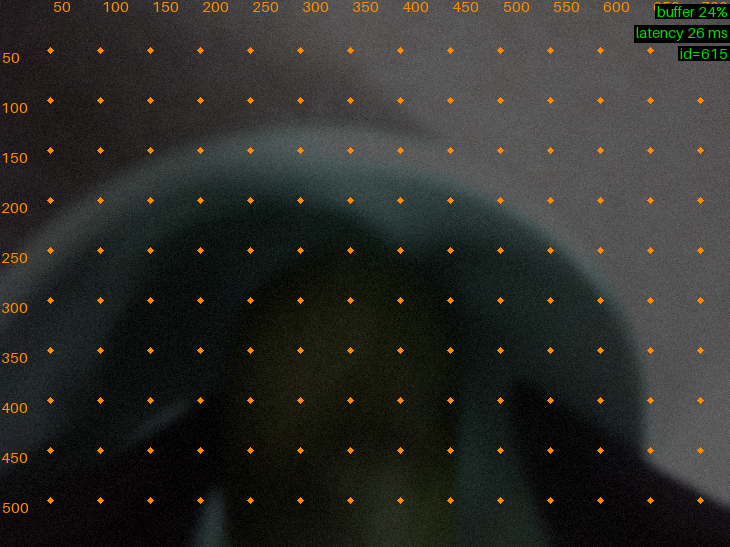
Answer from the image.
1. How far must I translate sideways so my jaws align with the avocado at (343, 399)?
left by 0.6 cm
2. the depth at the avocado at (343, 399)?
9.0 cm
